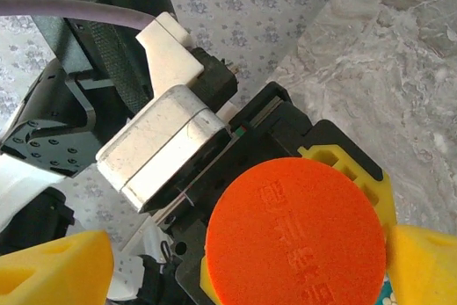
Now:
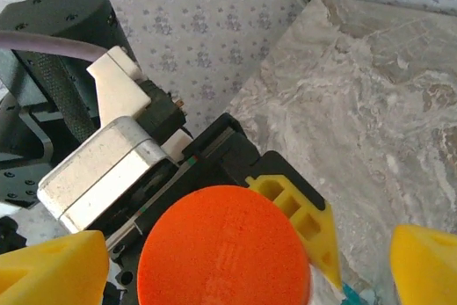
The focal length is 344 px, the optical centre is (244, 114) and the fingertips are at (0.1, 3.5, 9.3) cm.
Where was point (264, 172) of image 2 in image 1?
[317, 142]
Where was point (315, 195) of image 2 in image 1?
[372, 165]
